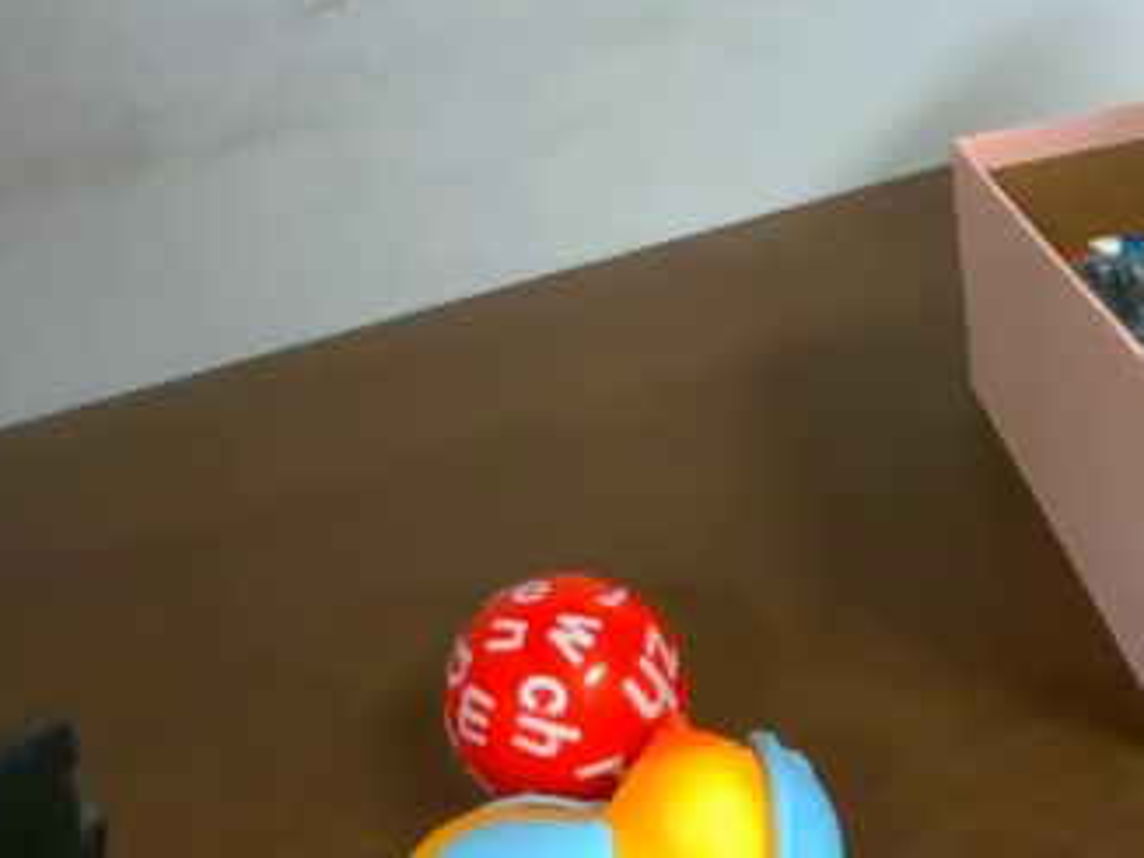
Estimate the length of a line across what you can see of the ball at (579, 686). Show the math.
Physical size ≈ 6.3 cm
Edges: (446, 686), (683, 686)
Apparent size = 683 − 446 = 237 px
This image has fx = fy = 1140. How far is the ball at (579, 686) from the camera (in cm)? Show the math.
Depth = focal length × physical size / apparent size = 1140 × 6.3 / 237 = 30.3 cm
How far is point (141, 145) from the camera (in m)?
0.576
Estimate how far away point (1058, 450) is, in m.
0.338
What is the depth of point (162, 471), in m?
0.544
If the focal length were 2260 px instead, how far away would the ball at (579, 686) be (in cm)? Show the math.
Depth = focal length × physical size / apparent size = 2260 × 6.3 / 237 = 60.1 cm
